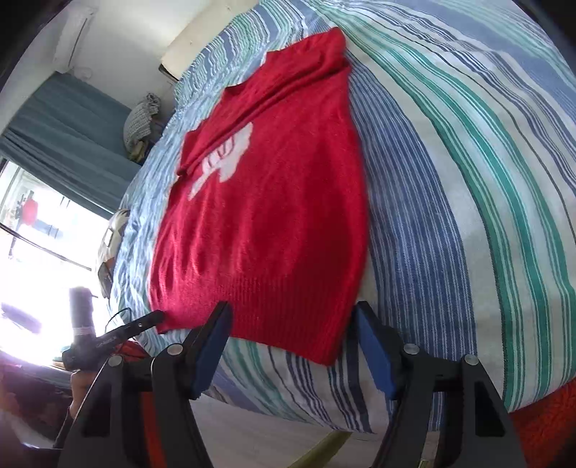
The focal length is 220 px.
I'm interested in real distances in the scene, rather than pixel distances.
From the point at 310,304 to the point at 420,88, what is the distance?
0.612ft

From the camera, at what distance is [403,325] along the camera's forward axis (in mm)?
93

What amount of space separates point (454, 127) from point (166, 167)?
641 mm

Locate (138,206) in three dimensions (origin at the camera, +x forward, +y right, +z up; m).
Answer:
(0.626, -0.534, 0.148)

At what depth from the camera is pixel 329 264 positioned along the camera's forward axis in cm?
12.5

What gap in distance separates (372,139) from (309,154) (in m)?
0.05

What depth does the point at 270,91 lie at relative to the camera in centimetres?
24.2

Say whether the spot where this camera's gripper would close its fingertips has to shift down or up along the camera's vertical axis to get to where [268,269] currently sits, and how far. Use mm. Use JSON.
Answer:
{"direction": "up", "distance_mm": 22}

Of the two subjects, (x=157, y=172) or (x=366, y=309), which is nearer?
(x=366, y=309)

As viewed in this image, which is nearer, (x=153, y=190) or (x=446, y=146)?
(x=446, y=146)

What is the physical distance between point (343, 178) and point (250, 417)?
962 mm

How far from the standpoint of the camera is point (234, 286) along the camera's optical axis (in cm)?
16.1

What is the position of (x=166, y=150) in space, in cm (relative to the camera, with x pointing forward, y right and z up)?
(68.2, -47.2, 37.2)

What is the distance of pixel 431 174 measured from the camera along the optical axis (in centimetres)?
10.3

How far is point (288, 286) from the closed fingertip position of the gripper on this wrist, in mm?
15

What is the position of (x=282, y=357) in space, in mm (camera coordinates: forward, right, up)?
(134, -6, -72)

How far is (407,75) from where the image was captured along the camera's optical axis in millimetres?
134

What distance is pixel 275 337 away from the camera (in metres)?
0.14

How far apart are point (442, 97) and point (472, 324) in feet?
0.50

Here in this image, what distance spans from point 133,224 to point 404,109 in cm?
75.9

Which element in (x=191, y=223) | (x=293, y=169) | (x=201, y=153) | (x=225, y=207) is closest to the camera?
(x=293, y=169)

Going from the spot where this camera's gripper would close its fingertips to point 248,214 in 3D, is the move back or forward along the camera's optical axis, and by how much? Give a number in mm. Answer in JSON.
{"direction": "forward", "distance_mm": 43}

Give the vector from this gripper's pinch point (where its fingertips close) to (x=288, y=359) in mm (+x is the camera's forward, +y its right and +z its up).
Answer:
(2, -3, -35)

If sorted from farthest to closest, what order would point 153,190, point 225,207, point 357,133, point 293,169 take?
point 153,190
point 225,207
point 293,169
point 357,133

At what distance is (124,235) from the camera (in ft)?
2.13

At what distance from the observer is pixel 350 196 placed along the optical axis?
0.13 metres
